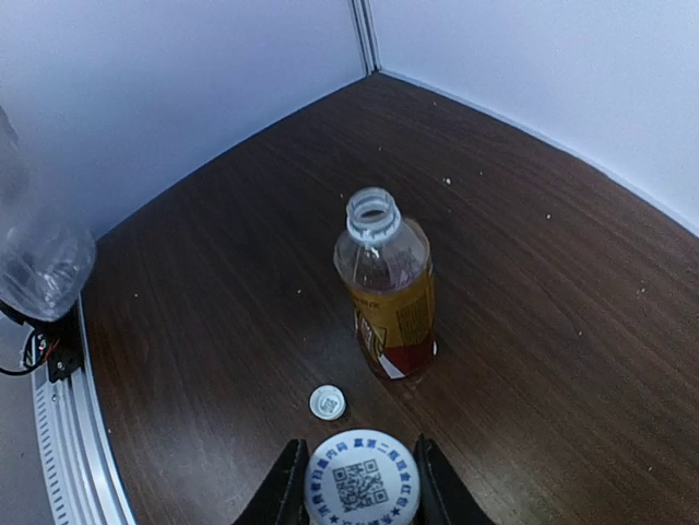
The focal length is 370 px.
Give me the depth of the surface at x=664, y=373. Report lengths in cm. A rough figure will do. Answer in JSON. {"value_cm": 26}
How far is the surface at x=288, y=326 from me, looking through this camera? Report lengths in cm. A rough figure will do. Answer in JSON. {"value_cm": 38}
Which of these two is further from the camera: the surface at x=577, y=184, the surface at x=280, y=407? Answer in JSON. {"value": "surface at x=577, y=184"}
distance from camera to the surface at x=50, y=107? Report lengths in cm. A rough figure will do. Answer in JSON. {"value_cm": 42}
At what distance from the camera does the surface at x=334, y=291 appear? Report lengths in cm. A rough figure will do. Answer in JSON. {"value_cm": 39}
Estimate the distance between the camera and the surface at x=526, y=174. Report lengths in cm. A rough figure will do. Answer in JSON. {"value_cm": 45}
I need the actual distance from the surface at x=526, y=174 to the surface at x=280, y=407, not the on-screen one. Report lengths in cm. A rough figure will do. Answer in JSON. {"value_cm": 41}
